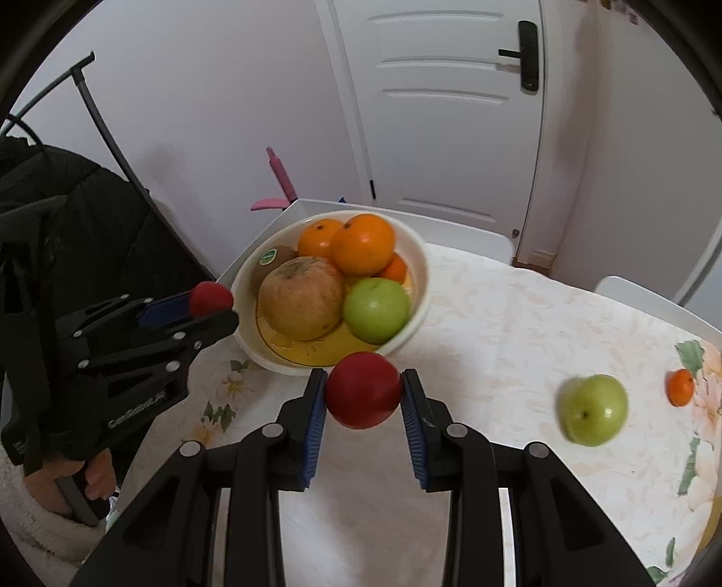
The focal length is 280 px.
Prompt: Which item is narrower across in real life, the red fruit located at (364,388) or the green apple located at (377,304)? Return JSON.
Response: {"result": "red fruit"}

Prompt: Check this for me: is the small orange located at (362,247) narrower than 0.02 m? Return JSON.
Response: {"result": false}

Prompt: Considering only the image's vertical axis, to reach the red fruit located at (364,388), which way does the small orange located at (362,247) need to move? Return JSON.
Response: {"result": "down"}

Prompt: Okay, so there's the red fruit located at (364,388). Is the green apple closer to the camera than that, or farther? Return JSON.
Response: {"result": "farther"}

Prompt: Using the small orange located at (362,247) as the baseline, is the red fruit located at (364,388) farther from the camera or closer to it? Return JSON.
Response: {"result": "closer"}

